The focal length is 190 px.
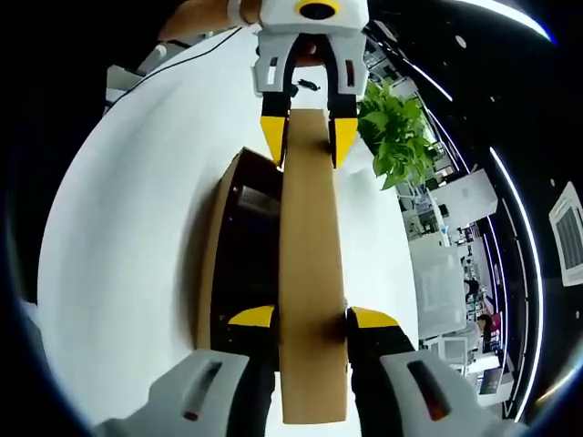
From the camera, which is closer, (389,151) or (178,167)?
(178,167)

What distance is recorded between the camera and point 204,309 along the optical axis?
19.0 centimetres

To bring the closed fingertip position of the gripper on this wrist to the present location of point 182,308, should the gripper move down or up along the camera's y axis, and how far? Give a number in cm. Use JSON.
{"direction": "down", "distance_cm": 5.9}

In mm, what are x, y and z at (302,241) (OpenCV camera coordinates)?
(-1, 12, 127)

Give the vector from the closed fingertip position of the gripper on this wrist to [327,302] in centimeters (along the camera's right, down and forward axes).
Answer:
(0.3, -0.7, -1.8)

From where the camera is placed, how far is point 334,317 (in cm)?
10.5

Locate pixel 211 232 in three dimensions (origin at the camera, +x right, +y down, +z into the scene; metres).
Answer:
(-0.124, 0.012, 0.235)

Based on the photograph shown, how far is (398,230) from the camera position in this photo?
2.663 ft

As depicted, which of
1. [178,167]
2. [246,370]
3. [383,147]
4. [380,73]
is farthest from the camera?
[380,73]

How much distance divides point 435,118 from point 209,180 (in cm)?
612.5

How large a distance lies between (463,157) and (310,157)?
5683 mm

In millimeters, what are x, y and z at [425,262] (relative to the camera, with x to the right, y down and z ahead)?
(642, 206, 861)

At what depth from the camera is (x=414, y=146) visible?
1.455ft

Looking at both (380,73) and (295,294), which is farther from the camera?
(380,73)

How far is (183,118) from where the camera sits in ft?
0.94

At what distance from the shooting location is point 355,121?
0.15 metres

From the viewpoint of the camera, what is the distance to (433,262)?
0.84 metres

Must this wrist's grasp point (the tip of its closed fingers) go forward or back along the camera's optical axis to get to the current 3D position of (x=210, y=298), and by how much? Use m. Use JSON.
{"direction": "forward", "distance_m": 0.052}

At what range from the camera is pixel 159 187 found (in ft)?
0.76

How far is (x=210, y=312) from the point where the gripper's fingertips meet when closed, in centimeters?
12.9

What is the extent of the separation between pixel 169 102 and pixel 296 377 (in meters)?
0.48

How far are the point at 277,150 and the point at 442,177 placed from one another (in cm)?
543.8

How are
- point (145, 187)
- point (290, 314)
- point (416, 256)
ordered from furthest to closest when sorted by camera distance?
point (416, 256) → point (145, 187) → point (290, 314)

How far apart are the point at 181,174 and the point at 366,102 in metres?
0.54

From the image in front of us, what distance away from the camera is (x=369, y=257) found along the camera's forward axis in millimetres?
554

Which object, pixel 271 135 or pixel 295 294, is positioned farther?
pixel 271 135

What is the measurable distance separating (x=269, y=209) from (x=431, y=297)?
935 mm
